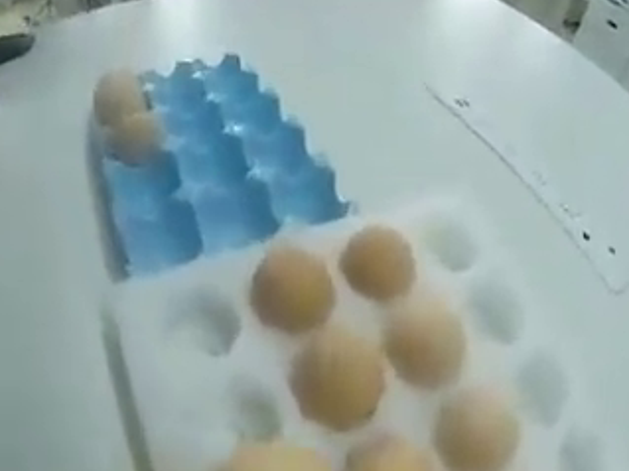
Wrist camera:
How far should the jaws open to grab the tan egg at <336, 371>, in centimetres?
4.4 cm
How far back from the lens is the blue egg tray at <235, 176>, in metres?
0.272 m
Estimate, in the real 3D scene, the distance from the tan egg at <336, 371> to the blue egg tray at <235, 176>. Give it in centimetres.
15.5 cm
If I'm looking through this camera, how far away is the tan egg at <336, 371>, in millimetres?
180 mm
